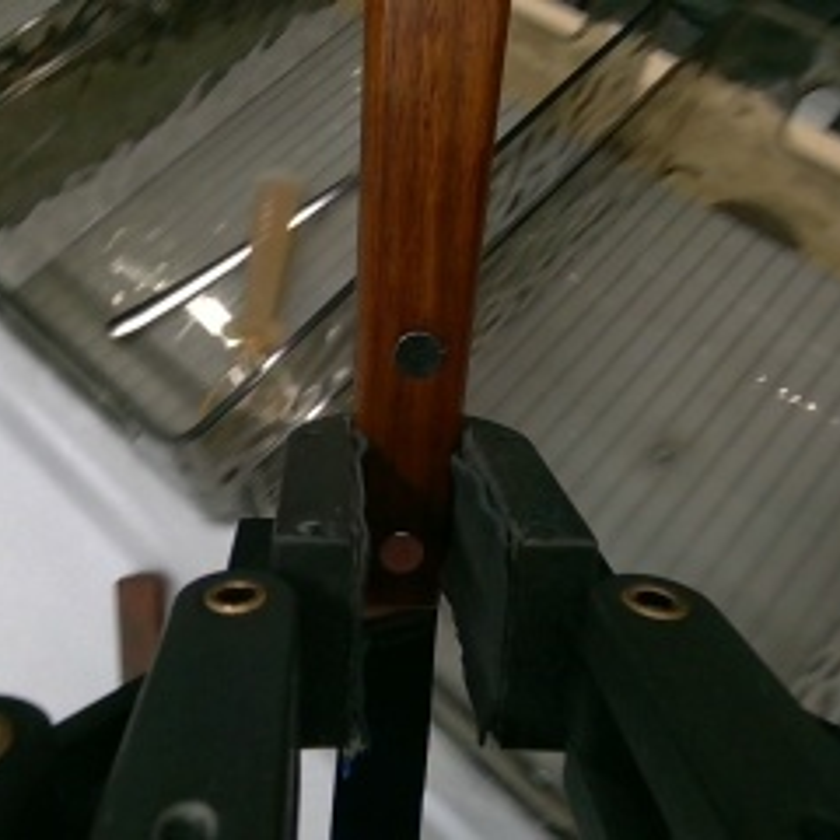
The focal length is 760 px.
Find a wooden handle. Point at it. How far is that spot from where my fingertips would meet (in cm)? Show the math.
Where the fingertips would meet: pixel (384, 464), depth: about 11.2 cm
Wooden handle: pixel (435, 40), depth: about 7.5 cm
Forward = object depth - fingertip depth = 7.5 - 11.2 = -3.7 cm
Right of the fingertips: about 0.2 cm
Down from the fingertips: about -4.4 cm
Total distance = sqrt(forward^2 + right^2 + down^2) = sqrt((-3.7)^2 + 0.2^2 + (-4.4)^2) = 5.8 cm
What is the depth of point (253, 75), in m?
0.374
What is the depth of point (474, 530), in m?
0.083
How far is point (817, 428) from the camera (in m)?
0.274
